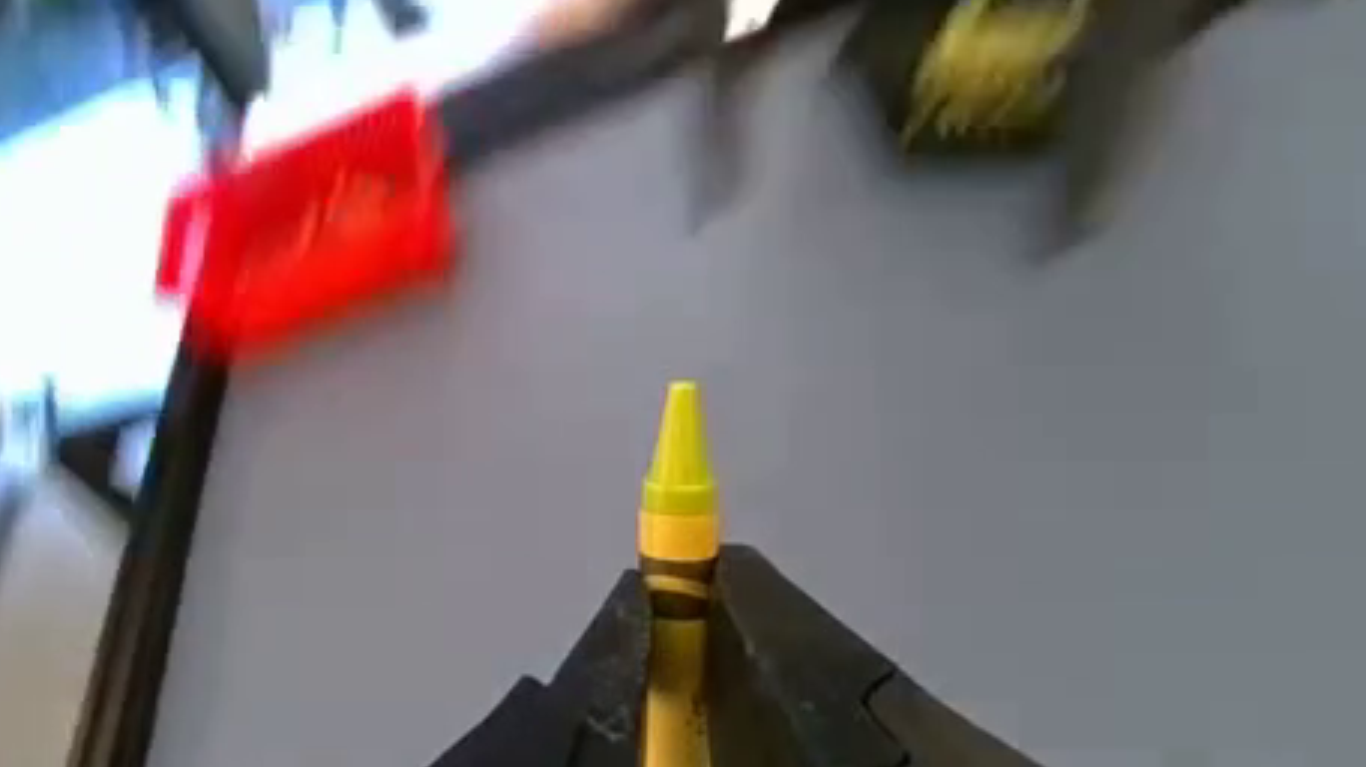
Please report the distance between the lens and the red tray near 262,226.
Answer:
about 547 mm
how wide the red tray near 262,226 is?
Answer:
about 148 mm
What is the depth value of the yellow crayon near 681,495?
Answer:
about 98 mm
